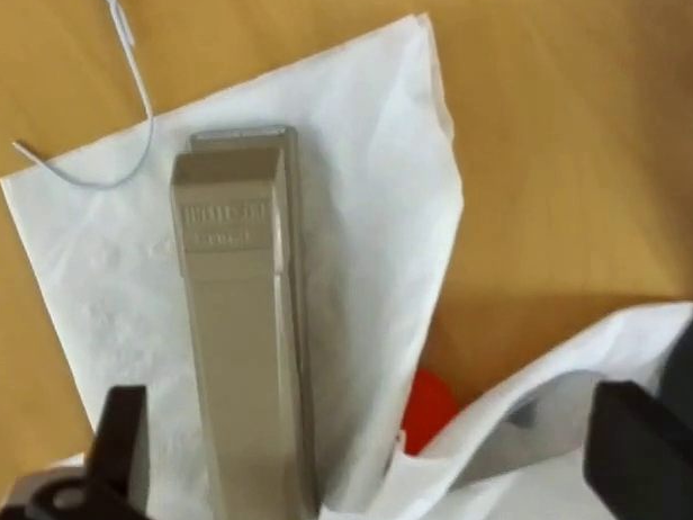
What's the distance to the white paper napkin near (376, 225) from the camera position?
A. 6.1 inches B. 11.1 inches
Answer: B. 11.1 inches
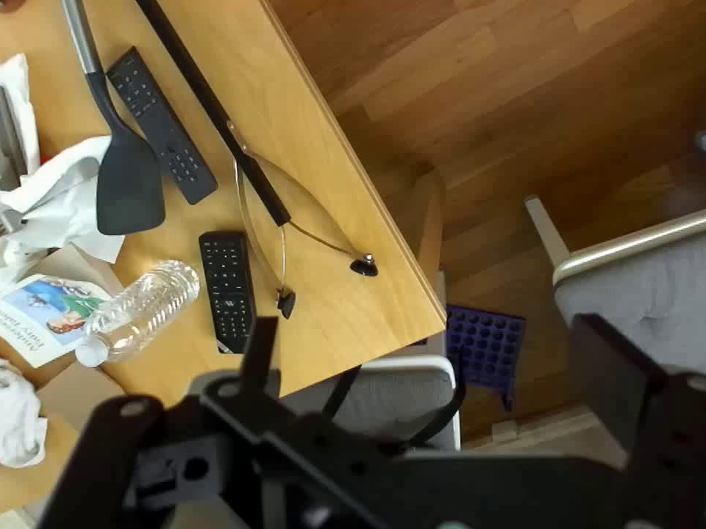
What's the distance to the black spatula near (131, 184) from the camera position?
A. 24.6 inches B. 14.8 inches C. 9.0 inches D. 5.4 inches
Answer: A. 24.6 inches
